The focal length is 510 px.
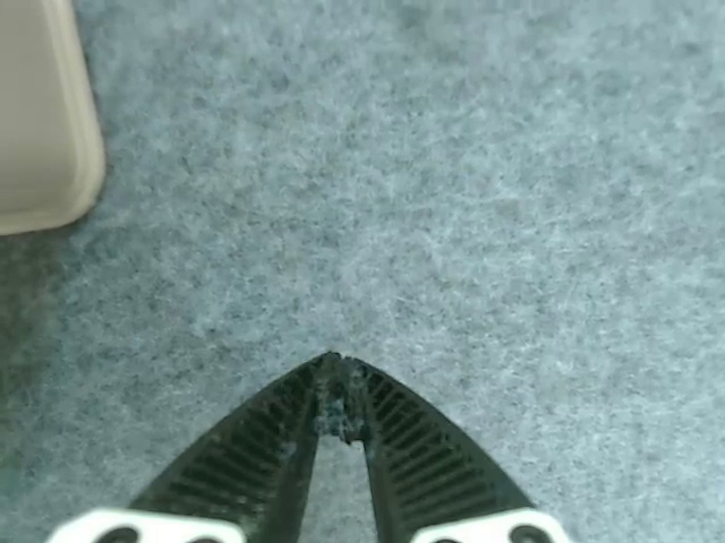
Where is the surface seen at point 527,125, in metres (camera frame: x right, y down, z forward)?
(0.039, -0.038, 0.132)

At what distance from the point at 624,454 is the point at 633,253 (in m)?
0.06

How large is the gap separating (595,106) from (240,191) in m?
0.10

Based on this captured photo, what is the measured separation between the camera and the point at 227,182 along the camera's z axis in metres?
0.14

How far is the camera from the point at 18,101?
0.386 feet

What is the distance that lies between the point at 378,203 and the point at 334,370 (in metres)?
0.05

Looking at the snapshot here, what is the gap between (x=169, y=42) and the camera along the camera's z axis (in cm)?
13.6

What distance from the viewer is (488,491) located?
0.280 ft

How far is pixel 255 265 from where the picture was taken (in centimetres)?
14.1

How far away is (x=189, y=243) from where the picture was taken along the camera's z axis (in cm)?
14.2

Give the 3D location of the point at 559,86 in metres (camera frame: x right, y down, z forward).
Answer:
(0.046, -0.047, 0.130)

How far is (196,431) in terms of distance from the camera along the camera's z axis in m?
0.15

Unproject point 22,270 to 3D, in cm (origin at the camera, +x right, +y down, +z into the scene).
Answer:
(-10.0, 0.0, 14.5)

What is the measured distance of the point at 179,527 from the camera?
2.94 inches

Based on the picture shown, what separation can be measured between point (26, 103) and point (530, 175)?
0.12 m

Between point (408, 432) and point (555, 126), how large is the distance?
0.280 feet

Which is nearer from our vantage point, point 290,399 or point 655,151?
point 290,399

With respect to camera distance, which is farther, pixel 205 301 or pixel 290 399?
pixel 205 301

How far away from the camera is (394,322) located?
0.458ft

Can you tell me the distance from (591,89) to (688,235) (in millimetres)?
45

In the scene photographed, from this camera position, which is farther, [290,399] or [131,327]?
[131,327]
